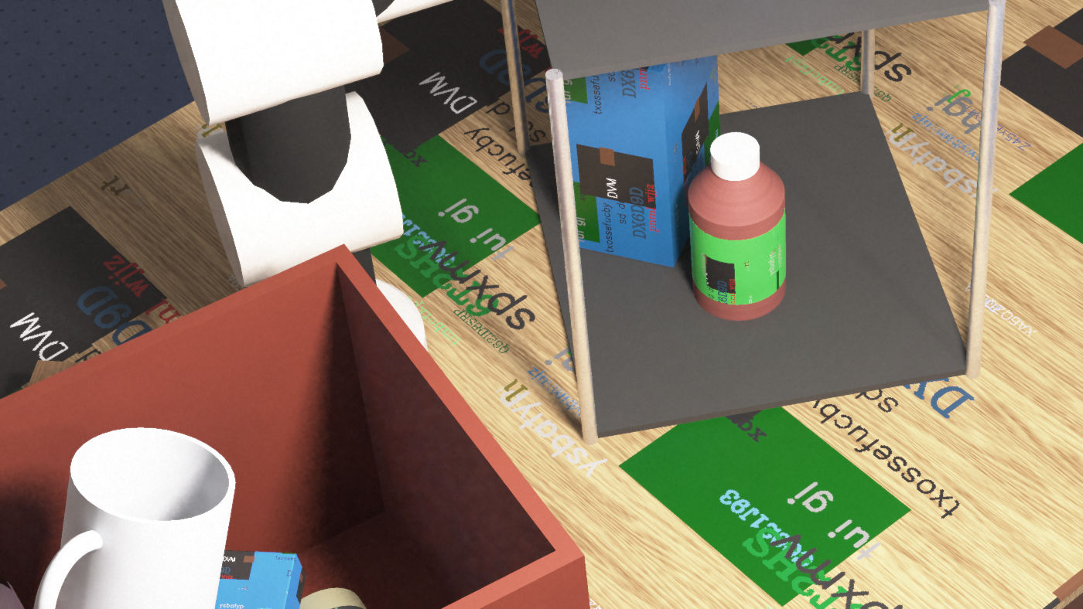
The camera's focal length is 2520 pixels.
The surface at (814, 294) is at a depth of 1.63m.
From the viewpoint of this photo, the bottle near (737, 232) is 1.56m away.
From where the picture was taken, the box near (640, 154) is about 1.59m away.
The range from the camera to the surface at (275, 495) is 1.48m.
